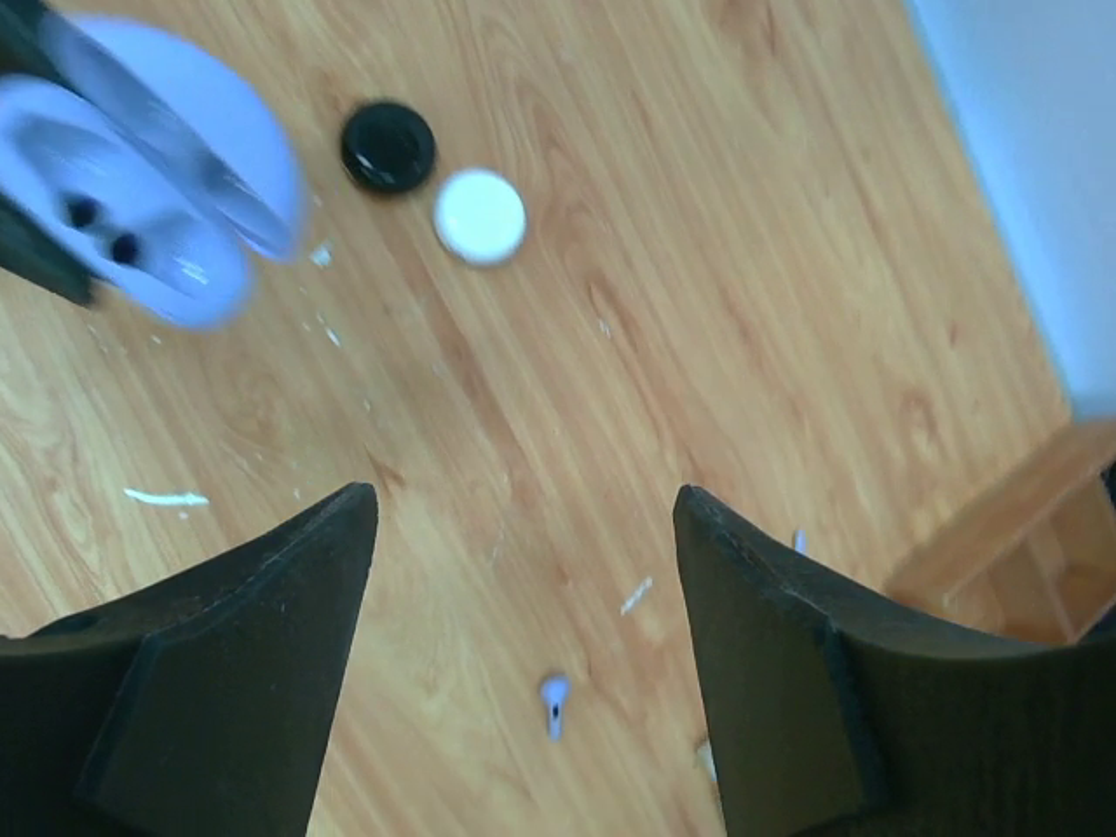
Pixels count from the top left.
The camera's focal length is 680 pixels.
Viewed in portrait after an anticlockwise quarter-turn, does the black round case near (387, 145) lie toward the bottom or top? Bottom.
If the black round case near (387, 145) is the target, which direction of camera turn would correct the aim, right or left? Left.
